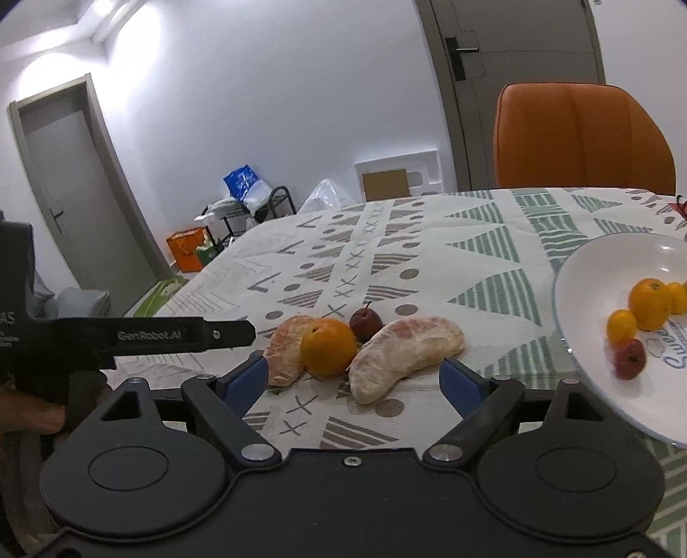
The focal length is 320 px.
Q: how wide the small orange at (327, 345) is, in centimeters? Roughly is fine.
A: 4 centimeters
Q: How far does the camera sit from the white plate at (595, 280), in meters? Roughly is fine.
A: 0.19 meters
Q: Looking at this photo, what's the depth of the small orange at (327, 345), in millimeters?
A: 216 millimeters
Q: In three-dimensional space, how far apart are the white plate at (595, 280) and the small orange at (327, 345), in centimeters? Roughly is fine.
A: 21 centimeters
